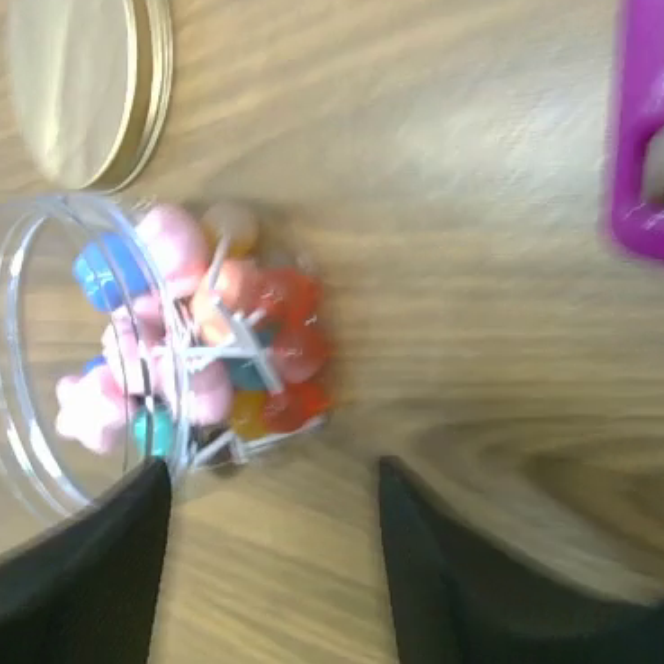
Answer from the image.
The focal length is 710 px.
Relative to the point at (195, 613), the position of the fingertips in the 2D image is higher.
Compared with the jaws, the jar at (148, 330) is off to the left.
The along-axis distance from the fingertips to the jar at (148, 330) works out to 5 cm.
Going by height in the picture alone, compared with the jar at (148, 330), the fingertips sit lower.
